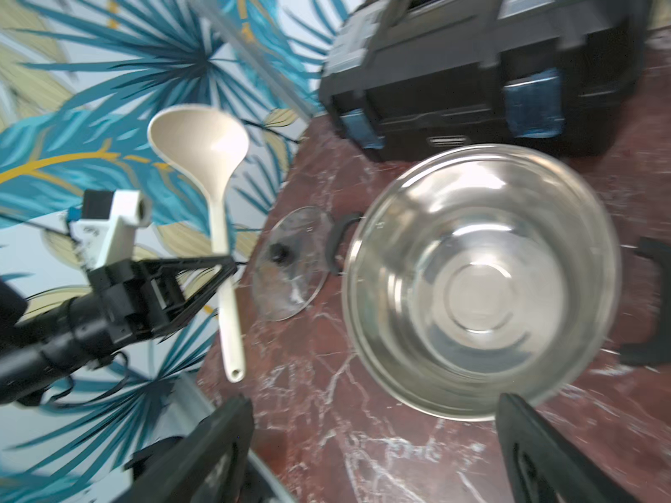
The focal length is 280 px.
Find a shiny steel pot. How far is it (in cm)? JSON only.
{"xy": [483, 269], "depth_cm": 37.9}
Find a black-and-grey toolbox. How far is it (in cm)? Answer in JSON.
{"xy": [443, 74], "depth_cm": 32.5}
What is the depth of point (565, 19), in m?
0.24
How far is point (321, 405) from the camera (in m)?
0.44
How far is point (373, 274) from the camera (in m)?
0.38
